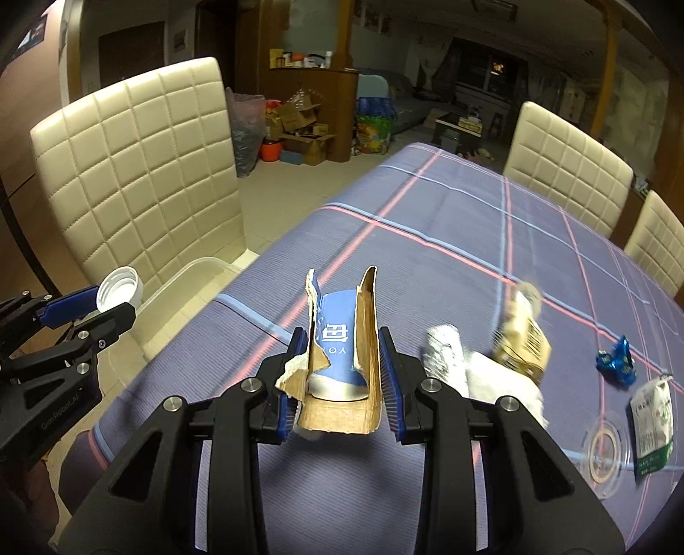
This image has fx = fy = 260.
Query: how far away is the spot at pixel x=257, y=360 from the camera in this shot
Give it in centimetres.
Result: 16.2 cm.
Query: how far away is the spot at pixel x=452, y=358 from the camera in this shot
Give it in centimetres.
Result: 14.7 cm.
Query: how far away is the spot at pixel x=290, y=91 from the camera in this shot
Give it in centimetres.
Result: 193.4 cm.
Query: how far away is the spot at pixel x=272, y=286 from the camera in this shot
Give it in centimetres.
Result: 20.8 cm.
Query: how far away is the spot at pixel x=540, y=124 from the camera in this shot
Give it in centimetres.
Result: 41.6 cm.
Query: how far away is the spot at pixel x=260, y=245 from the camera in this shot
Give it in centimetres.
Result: 139.9 cm.
